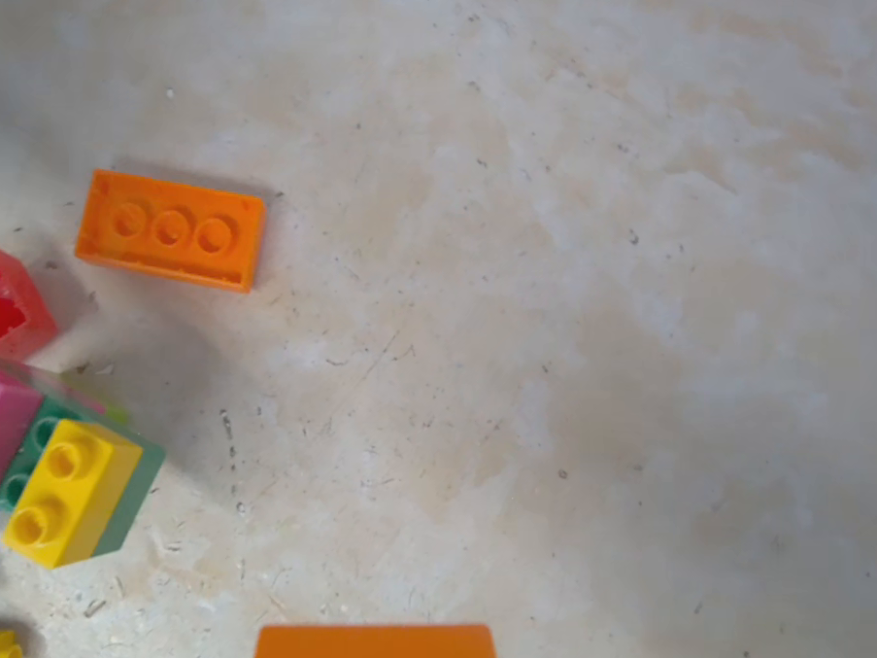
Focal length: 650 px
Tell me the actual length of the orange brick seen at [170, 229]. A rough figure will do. 65 mm
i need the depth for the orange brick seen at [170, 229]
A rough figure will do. 236 mm
